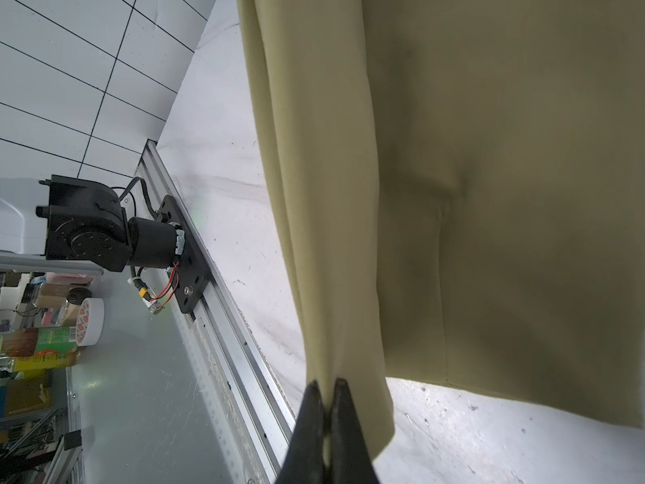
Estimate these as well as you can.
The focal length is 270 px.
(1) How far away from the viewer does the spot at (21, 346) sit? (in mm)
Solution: Around 557 mm
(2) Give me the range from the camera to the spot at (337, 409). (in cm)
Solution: Around 7.9 cm
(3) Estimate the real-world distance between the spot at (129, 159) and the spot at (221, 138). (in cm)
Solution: Around 32.9 cm
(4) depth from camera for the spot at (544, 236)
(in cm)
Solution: Around 14.5 cm
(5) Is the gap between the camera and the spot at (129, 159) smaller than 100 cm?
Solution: Yep
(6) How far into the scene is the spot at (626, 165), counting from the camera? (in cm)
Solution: Around 13.0 cm
